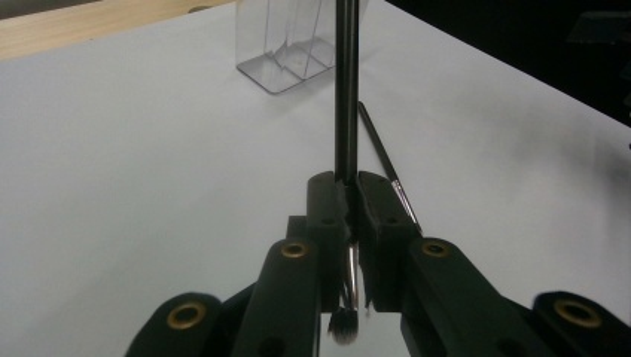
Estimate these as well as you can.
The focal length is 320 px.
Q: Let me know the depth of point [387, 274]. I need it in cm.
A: around 7.7 centimeters
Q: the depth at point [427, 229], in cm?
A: around 24.8 centimeters
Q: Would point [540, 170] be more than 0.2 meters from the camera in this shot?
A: yes
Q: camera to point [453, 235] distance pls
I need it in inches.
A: around 9.9 inches
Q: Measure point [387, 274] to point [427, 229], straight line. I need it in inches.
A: around 7.3 inches
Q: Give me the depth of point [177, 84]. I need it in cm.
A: around 29.0 centimeters
